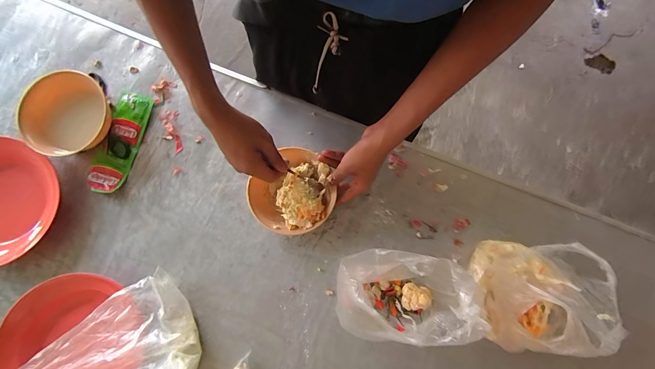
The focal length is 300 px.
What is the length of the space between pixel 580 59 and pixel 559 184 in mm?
652

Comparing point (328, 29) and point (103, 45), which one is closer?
point (328, 29)

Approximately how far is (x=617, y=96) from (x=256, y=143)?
189.9 cm

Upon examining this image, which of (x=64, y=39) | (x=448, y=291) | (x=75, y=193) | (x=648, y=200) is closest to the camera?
(x=448, y=291)

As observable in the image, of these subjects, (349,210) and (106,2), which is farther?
(106,2)

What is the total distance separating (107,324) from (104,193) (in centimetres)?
21.4

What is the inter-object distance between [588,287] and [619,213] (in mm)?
1281

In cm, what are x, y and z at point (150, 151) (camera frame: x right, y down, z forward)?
(-32.6, -6.1, 54.6)

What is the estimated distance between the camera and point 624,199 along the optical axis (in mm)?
1324

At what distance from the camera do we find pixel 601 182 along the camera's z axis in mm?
1346

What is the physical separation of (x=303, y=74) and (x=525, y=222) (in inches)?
18.26

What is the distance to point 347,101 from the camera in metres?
0.51

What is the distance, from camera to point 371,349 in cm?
49.4

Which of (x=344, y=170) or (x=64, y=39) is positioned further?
(x=64, y=39)

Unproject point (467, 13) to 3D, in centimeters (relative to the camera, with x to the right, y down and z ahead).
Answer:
(16.7, -20.4, 35.5)

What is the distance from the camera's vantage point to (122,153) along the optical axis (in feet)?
1.76

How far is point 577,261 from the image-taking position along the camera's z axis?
439mm

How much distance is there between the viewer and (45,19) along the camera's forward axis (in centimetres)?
56.6

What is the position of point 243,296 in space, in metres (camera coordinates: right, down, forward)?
(-0.142, 0.188, 0.502)

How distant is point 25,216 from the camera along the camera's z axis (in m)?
0.50

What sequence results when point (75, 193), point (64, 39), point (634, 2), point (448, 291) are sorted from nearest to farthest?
point (448, 291) → point (75, 193) → point (64, 39) → point (634, 2)

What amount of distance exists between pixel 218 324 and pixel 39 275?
30.9 cm

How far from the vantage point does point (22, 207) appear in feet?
1.64
